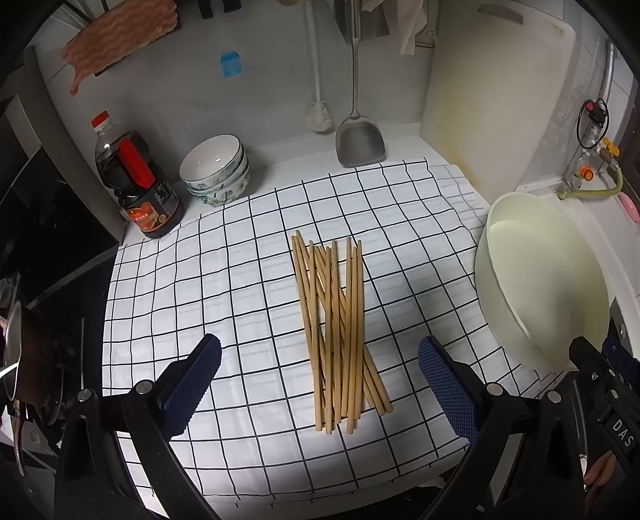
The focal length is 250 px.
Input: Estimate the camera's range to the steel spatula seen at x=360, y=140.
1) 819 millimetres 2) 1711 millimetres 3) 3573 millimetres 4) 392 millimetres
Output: 4)
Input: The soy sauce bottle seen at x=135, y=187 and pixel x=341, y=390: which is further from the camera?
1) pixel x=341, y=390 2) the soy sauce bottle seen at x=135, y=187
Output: 2)
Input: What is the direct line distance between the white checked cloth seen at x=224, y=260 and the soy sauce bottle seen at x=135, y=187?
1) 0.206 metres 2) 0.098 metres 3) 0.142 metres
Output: 1)
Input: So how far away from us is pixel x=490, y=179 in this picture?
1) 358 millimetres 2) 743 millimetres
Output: 1)
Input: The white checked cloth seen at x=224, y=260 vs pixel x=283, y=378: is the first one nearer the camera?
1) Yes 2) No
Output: 2)
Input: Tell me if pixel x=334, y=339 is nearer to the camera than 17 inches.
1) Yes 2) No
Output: 1)
